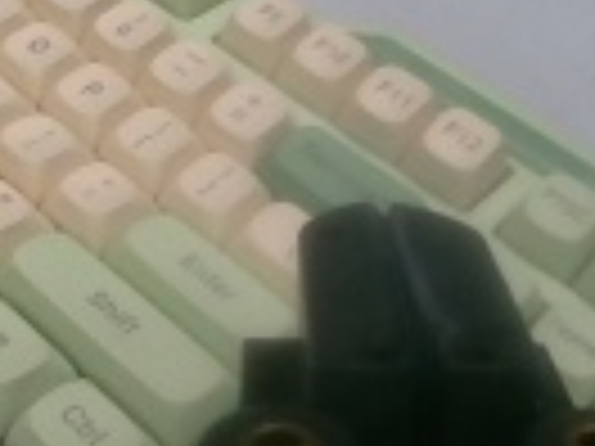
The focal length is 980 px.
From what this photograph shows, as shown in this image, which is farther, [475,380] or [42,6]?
[42,6]

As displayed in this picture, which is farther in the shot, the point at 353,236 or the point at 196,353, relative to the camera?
the point at 196,353

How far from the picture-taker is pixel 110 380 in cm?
16.9

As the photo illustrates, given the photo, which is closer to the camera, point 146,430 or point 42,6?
point 146,430

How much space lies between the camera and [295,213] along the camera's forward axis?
0.197m

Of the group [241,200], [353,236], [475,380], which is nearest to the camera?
[475,380]

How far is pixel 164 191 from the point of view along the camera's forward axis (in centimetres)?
20.3

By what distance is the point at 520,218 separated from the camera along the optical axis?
202mm

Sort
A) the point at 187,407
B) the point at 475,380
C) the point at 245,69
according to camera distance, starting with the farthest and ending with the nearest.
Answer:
the point at 245,69 → the point at 187,407 → the point at 475,380

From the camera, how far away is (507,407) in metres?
0.078

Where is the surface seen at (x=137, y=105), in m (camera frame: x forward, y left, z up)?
(0.216, 0.035, 0.025)

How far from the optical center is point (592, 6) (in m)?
0.338

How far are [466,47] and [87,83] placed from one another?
137mm

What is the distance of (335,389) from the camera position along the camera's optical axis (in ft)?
0.259

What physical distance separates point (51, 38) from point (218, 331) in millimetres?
88

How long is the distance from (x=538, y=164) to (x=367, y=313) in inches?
5.73

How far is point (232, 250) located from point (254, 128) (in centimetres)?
3.0

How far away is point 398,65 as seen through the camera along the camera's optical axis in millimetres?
244

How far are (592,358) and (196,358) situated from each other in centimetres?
7.2

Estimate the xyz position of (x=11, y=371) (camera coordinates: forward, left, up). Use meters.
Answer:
(0.164, 0.048, -0.025)

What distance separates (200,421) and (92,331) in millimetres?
25

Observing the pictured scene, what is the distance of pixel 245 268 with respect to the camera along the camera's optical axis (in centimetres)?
19.1

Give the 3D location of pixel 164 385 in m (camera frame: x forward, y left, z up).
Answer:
(0.166, 0.023, -0.028)
